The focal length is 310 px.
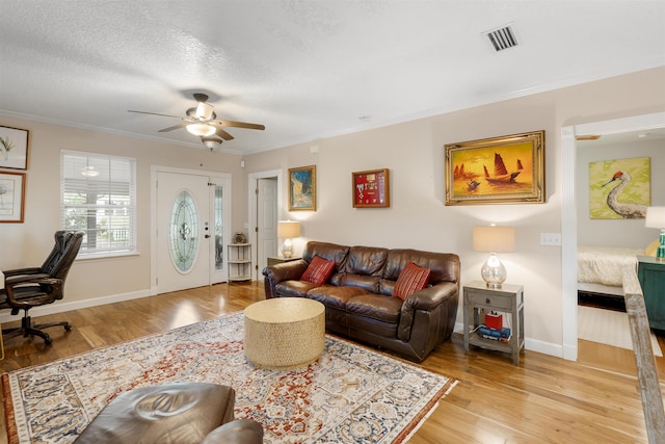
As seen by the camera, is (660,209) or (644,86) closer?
(644,86)

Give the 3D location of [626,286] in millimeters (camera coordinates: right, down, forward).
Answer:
(688, 151, 729)

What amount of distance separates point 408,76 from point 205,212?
433 centimetres

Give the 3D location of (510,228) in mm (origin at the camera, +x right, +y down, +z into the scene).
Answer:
(1669, 58, 2912)

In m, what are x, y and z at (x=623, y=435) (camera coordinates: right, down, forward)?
(1.73, 1.27, 1.85)

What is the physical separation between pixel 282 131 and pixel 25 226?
3.52 metres

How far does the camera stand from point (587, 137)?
2.95m

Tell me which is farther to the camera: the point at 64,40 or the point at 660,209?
the point at 660,209

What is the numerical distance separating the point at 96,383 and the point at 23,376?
66 centimetres

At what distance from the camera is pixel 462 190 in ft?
11.3

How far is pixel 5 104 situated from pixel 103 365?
127 inches

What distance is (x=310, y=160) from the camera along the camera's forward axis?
5082mm

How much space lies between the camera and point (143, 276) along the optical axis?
16.3 ft

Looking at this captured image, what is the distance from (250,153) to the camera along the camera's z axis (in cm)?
615

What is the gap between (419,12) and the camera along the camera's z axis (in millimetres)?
1954

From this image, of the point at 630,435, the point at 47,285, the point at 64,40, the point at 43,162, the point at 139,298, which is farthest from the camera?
the point at 139,298

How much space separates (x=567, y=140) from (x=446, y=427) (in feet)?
8.70

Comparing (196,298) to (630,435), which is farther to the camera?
(196,298)

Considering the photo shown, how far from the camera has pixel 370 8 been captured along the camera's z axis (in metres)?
1.91

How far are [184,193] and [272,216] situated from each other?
178 centimetres

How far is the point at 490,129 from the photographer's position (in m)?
3.29

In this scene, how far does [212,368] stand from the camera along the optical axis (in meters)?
2.64

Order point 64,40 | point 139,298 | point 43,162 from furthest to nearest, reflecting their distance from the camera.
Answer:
point 139,298 > point 43,162 > point 64,40
